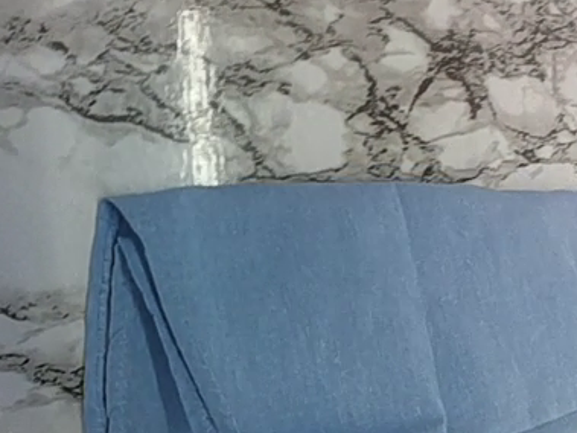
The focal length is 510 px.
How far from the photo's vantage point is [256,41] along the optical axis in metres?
0.14

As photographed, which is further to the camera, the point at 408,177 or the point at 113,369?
the point at 408,177

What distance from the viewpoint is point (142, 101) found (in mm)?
132

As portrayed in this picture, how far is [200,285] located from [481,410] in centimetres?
11.4

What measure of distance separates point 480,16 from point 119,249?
14.7 cm

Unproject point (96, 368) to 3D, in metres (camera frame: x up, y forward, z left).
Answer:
(-0.041, 0.129, 0.052)

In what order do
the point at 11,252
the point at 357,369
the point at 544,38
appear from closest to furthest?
the point at 11,252 → the point at 357,369 → the point at 544,38

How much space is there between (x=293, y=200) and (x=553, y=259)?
0.369 ft

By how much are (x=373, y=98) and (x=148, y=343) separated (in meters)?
0.10

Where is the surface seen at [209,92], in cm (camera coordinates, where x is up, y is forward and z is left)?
(3.4, 13.9, 2.2)

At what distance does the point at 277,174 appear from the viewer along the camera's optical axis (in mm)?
146

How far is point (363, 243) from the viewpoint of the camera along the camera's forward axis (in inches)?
6.07

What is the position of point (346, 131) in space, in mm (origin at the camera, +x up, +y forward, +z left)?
(25, 153, -17)

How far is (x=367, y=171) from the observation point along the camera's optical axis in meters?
0.16

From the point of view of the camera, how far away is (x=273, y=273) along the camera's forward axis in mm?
143

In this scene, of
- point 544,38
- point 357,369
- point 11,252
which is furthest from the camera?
point 544,38

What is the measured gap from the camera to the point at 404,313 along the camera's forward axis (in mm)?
158

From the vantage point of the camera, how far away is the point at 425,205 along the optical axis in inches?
6.41

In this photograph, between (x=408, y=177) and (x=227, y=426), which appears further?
(x=408, y=177)

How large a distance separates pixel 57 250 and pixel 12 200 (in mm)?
18

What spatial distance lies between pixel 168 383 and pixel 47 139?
0.07 m

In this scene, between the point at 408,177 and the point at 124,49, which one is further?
the point at 408,177

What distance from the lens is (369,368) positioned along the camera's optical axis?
5.98 inches
